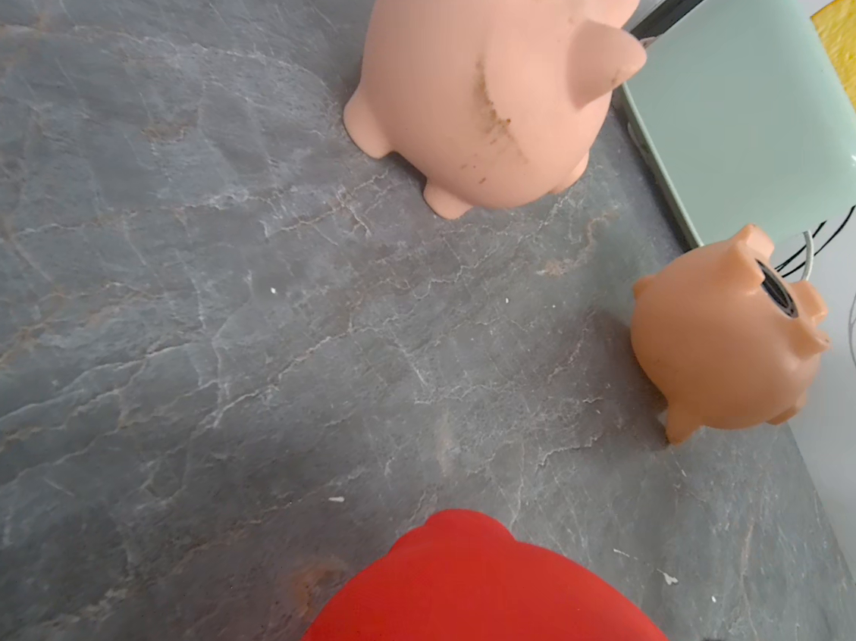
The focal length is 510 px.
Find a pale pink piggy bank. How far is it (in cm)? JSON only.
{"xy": [500, 56], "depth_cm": 19.2}
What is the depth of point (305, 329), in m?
0.184
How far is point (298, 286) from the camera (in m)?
0.188
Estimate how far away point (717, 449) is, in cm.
42.4
